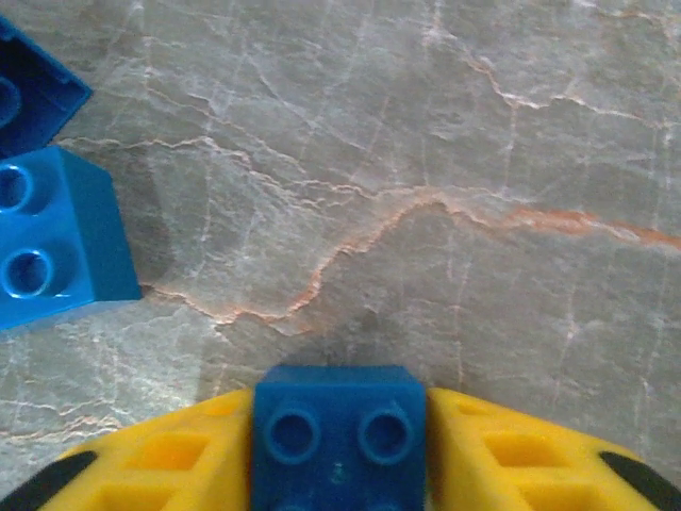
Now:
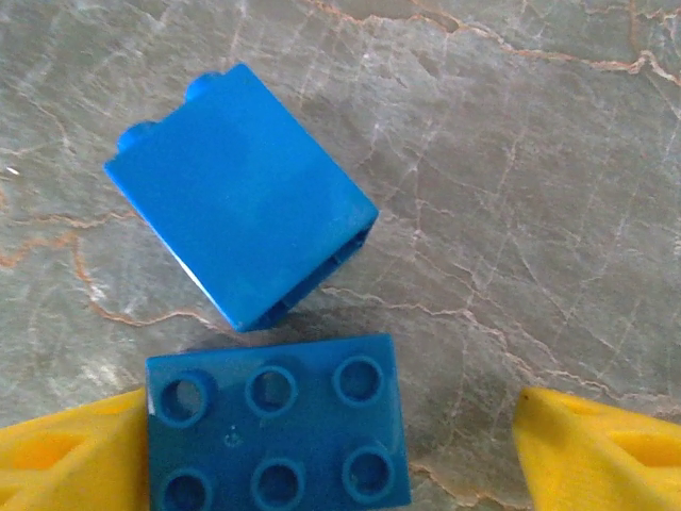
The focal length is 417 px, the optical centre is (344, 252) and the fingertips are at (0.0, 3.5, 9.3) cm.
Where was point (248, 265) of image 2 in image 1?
out of view
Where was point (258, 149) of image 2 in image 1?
out of view
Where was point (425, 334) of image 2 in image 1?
[166, 168]
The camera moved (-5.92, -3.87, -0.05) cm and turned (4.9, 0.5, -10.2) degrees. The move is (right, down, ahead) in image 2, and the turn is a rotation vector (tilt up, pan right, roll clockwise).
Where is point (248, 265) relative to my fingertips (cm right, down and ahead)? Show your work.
Match in image 1: out of view, so can't triangulate
Depth ≈ 7.4 cm
Right of the camera = (x − centre x) × depth ÷ focal length = (248 − 344) × 7.4 ÷ 417 = -1.7 cm
Down from the camera = (y − centre y) × depth ÷ focal length = (265 − 252) × 7.4 ÷ 417 = 0.2 cm
Offset = (right, down, depth) − fingertips = (-1.7, 0.2, 7.4) − (0.0, 3.5, 9.3) = (-1.7, -3.3, -1.9) cm
Between the fingers? no
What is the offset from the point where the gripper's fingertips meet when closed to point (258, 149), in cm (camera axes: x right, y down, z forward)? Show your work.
Match in image 1: out of view, so can't triangulate
Depth ≈ 7.8 cm
Right of the camera = (x − centre x) × depth ÷ focal length = (258 − 344) × 7.8 ÷ 417 = -1.6 cm
Down from the camera = (y − centre y) × depth ÷ focal length = (149 − 252) × 7.8 ÷ 417 = -1.9 cm
Offset = (right, down, depth) − fingertips = (-1.6, -1.9, 7.8) − (0.0, 3.5, 9.3) = (-1.6, -5.4, -1.5) cm
Between the fingers? no
